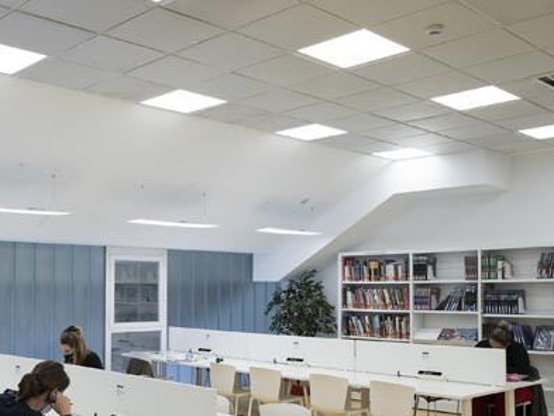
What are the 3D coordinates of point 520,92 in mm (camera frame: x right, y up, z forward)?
(2023, 950, 6211)

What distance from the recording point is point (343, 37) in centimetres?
479

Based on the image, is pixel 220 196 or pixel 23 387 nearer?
pixel 23 387

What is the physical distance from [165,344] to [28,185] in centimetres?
377

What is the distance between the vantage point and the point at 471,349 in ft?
21.6

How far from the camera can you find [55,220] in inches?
305

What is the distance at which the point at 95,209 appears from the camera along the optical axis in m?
7.71

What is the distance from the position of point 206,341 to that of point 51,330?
1.98 meters

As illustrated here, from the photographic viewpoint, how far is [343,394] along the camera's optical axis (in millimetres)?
6419

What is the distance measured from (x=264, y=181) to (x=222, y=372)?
237cm

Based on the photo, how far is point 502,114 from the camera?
697cm

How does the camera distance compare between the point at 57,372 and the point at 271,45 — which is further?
the point at 271,45

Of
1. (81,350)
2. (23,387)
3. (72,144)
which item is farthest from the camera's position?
(72,144)

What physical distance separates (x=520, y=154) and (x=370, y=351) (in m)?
3.39

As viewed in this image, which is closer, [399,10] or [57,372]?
[57,372]

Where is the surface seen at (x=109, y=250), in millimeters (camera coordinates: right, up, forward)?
(-2233, -559, 9054)

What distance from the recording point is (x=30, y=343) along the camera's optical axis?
26.4ft

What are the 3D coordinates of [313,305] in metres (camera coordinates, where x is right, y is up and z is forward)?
(0.54, -1.46, 10.42)

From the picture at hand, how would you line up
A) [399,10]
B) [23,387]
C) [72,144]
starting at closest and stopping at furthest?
[23,387], [399,10], [72,144]

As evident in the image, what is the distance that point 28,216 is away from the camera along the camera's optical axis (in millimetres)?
7352

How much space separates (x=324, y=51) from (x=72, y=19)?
1.78 metres

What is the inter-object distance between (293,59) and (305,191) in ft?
13.2

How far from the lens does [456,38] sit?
4861 millimetres
